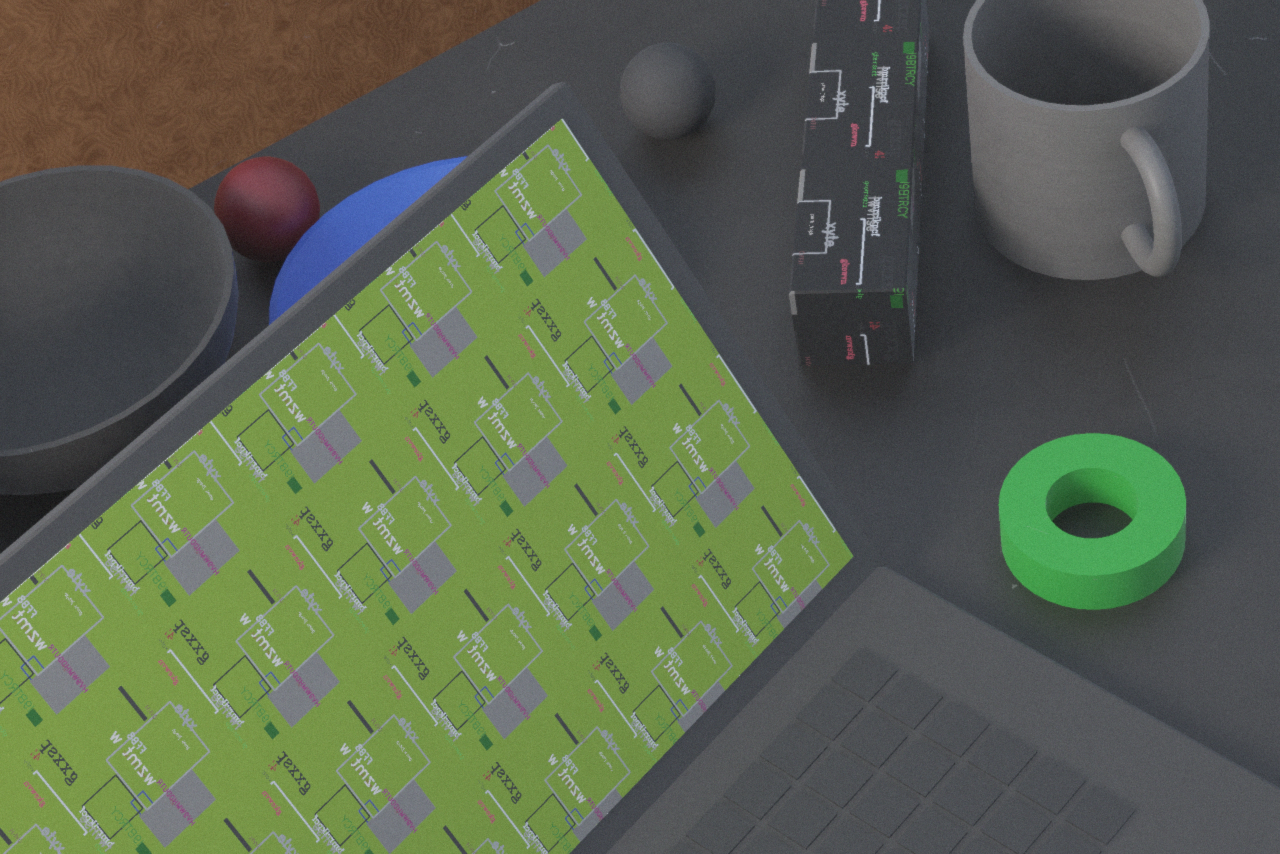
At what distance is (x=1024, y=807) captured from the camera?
0.84 meters

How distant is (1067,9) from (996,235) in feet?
0.30

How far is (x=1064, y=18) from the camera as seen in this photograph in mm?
1018

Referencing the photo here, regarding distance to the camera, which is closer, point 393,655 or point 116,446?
point 393,655

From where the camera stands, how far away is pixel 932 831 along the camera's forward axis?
0.83 meters

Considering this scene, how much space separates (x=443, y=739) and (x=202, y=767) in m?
0.08

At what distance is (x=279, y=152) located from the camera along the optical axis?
1122mm

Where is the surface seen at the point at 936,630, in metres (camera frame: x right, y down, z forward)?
(0.101, 0.069, 0.888)

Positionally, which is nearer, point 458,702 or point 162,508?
point 162,508

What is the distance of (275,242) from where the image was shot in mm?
1052

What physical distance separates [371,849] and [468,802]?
36mm

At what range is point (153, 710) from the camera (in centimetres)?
76.5

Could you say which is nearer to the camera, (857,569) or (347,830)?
(347,830)

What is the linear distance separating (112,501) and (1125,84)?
47.1cm

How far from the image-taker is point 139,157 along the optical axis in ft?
4.75

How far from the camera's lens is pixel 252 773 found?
2.564 feet

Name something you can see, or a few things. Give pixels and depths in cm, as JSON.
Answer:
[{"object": "mug", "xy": [1088, 158], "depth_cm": 95.6}]

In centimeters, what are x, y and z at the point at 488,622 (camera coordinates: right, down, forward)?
(-4.8, 6.2, 82.6)
